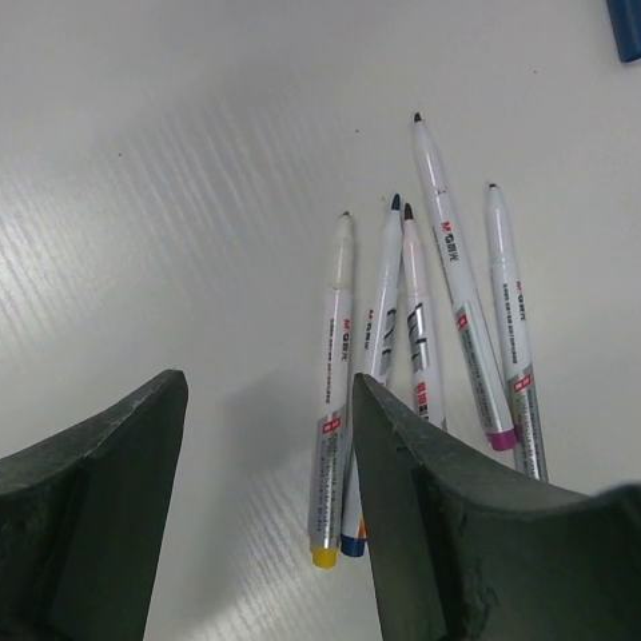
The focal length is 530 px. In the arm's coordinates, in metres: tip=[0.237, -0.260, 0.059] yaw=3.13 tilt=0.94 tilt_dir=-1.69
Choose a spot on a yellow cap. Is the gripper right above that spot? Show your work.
Yellow cap: at (323, 557)
Where the gripper would land: (277, 382)
Error right in the picture: about 0.018 m
Error up in the picture: about -0.064 m
Picture right, in the arm's axes = (cos(yaw), sin(yaw)) = (cos(3.13), sin(3.13)) = (-1.000, 0.012)
Picture up, in the arm's axes = (-sin(yaw), cos(yaw)) = (-0.012, -1.000)
Move = error right * picture right + error up * picture up = 0.018 * (-1.000, 0.012) + (-0.064) * (-0.012, -1.000) = (-0.017, 0.064) m
Target = tip + move = (0.237, -0.260) + (-0.017, 0.064) = (0.220, -0.196) m
Length of the move = sqrt((-0.017)^2 + 0.064^2) = 0.066 m
Lined up (within 0.02 m)? 0.066 >= 0.02, so no
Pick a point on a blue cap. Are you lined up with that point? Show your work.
Blue cap: at (634, 36)
Where the gripper would land: (277, 382)
Error right in the picture: about 0.141 m
Error up in the picture: about 0.137 m
Picture right, in the arm's axes = (cos(yaw), sin(yaw)) = (cos(3.13), sin(3.13)) = (-1.000, 0.012)
Picture up, in the arm's axes = (-sin(yaw), cos(yaw)) = (-0.012, -1.000)
Move = error right * picture right + error up * picture up = 0.141 * (-1.000, 0.012) + 0.137 * (-0.012, -1.000) = (-0.143, -0.135) m
Target = tip + move = (0.237, -0.260) + (-0.143, -0.135) = (0.094, -0.395) m
Length of the move = sqrt((-0.143)^2 + (-0.135)^2) = 0.197 m
Lined up (within 0.02 m)? 0.197 >= 0.02, so no
